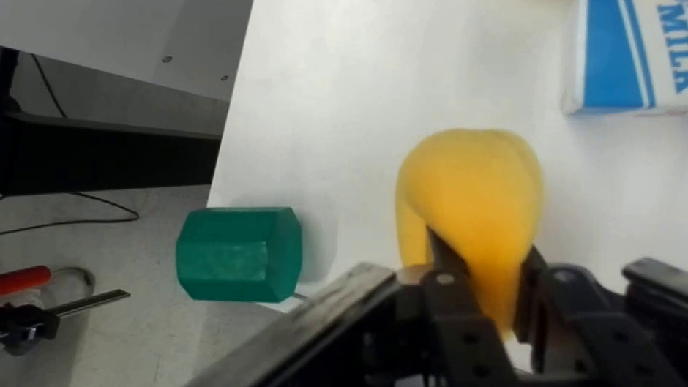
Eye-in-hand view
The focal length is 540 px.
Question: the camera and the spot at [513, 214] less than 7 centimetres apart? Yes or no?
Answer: No

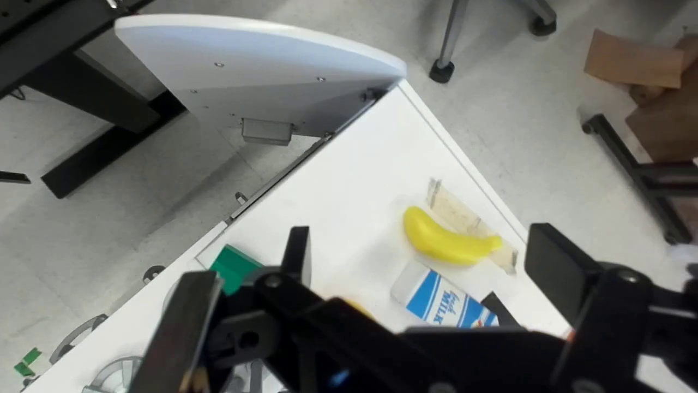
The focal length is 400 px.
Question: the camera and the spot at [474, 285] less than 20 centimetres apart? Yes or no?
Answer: No

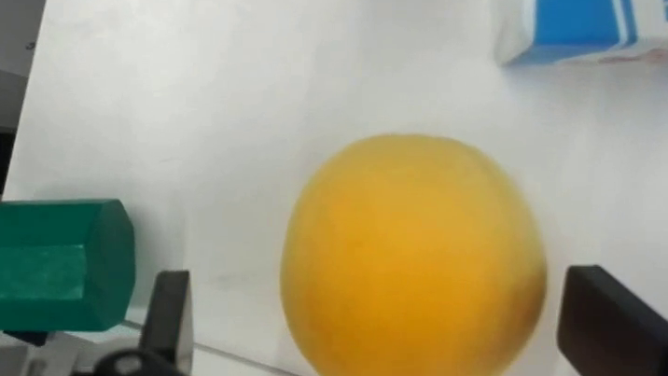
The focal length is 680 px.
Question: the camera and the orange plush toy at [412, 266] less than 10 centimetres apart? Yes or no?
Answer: No

